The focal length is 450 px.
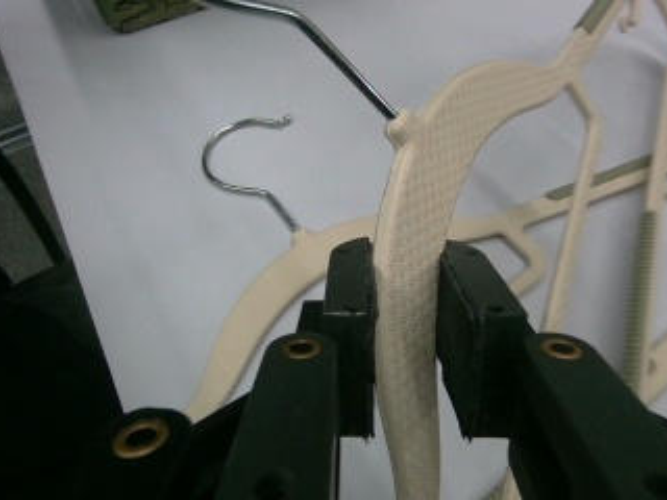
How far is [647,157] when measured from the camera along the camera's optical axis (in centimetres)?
20.4

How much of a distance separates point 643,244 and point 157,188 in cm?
21.7

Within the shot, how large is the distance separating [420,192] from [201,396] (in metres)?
0.12

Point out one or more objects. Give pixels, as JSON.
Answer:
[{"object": "textured hanger", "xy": [413, 303]}]

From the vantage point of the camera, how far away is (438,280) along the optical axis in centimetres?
8.9

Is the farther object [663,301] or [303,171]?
[303,171]

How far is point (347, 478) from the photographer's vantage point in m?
0.15

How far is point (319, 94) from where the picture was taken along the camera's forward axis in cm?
24.5

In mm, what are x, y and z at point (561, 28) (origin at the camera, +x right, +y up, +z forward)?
(139, 135, 264)

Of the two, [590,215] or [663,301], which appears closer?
[663,301]

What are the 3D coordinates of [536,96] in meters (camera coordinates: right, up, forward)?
(0.056, 0.042, 0.121)

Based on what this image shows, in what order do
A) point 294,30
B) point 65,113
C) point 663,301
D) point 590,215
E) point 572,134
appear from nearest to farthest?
point 663,301, point 590,215, point 572,134, point 65,113, point 294,30

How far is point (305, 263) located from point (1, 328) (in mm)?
186

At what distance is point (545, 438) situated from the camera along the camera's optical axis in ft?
0.20

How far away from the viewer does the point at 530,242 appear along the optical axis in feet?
0.61

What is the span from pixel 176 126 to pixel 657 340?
23.8cm

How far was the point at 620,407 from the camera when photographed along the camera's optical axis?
5.3cm

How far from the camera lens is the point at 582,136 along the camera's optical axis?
0.713 ft
